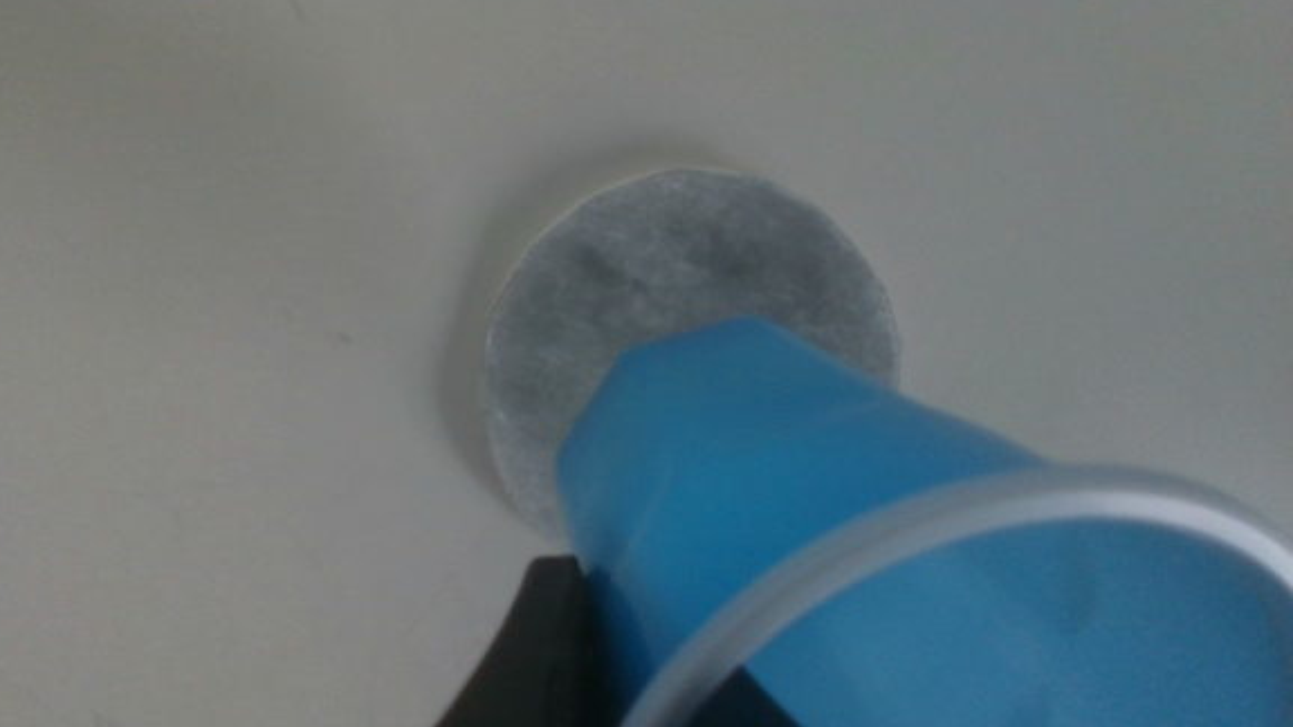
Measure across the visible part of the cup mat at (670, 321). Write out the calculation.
True size ≈ 8.4 cm
Opposite edges: (484, 403), (850, 243)
Apparent size = √((850 - 484)² + (403 - 243)²) = 399 px
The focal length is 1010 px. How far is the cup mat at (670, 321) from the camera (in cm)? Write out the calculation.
Distance = focal length × true size / apparent size = 1010 × 8.4 / 399 = 21.3 cm
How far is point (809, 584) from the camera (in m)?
0.157
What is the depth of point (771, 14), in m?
0.211
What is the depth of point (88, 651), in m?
0.218
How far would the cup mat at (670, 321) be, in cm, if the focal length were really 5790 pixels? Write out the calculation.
Distance = focal length × true size / apparent size = 5790 × 8.4 / 399 = 121.9 cm
